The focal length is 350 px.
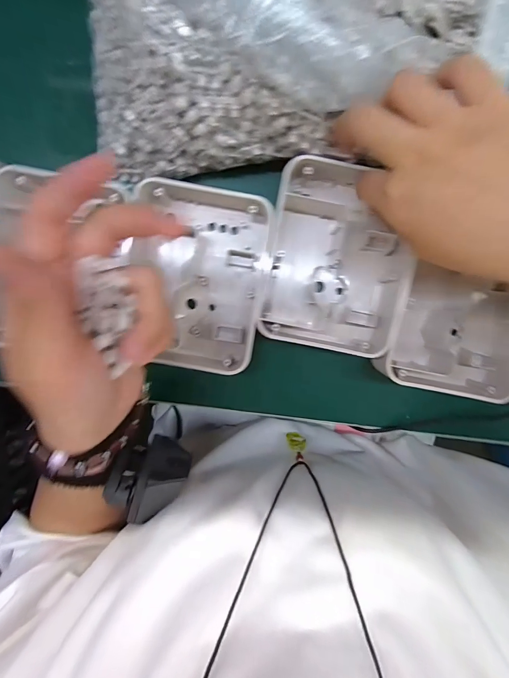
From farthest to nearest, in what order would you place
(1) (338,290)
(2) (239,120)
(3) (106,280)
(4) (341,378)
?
1. (4) (341,378)
2. (1) (338,290)
3. (2) (239,120)
4. (3) (106,280)

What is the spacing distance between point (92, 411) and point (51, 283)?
63 mm

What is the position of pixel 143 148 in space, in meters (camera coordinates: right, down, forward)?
(-0.077, -0.132, 0.243)

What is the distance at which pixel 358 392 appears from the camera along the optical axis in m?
0.342

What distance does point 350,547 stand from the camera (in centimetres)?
19.7

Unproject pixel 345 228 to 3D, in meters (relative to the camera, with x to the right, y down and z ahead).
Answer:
(0.071, -0.086, 0.273)

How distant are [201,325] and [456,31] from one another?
0.250m

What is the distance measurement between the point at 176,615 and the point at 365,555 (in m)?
0.103

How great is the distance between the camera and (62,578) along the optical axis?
0.697ft

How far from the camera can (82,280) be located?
147 millimetres

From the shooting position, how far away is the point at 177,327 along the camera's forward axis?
10.89 inches

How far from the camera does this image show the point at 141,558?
199 millimetres

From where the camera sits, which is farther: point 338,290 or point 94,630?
point 338,290

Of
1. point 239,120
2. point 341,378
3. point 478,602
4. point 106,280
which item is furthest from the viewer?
point 341,378

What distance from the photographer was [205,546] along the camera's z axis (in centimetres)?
20.2

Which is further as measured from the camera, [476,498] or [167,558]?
[476,498]

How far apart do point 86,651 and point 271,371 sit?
231 millimetres

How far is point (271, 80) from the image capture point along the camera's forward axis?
20.2 cm

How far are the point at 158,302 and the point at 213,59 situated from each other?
5.77 inches

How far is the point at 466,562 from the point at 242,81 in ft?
0.998

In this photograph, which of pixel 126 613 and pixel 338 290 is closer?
pixel 126 613

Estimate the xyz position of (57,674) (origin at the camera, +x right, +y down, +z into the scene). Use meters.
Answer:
(-0.089, 0.152, 0.159)

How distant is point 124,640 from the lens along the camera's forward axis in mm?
164
